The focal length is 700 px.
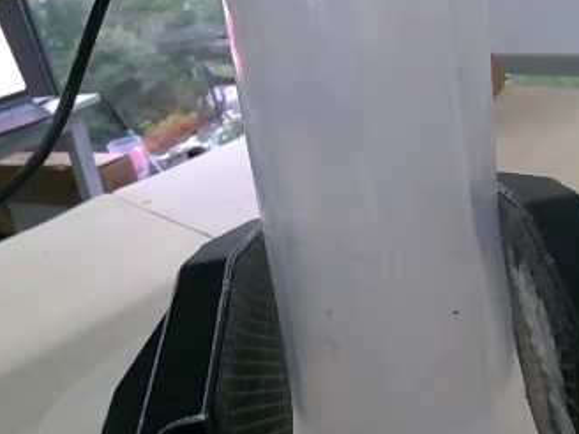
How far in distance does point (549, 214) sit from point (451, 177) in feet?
0.04

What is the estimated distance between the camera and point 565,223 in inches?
3.05

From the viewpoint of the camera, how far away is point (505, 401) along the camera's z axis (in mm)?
94

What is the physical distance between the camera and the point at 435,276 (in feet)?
0.28

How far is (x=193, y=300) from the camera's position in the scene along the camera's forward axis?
8.0 centimetres

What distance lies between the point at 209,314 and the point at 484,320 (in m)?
0.04

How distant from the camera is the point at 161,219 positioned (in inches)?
23.74

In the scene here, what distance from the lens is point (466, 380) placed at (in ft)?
0.30

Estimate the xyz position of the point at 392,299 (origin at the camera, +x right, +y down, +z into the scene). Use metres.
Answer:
(0.013, 0.010, 0.087)

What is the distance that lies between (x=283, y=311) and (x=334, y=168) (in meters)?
0.02

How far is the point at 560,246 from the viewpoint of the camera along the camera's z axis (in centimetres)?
7.3

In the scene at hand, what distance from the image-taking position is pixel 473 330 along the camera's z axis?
0.09 m

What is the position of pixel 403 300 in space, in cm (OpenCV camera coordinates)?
(1.4, 1.0, 8.7)

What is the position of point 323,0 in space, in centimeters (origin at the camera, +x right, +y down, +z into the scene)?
(0.4, -2.6, 8.2)

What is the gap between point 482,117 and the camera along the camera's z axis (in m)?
0.09

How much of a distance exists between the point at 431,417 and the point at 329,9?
53mm
